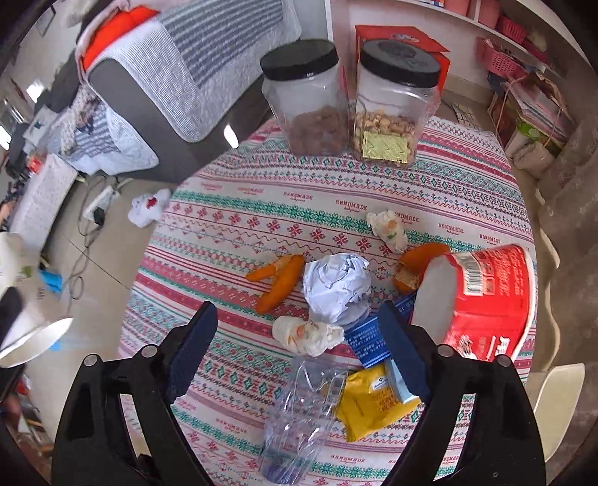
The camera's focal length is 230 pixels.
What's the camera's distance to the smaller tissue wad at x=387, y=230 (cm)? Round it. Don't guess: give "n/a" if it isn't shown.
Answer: 26
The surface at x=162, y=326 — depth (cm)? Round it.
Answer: 27
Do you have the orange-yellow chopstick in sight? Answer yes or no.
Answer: No
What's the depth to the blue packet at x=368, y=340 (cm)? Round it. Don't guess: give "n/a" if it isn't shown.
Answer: 19
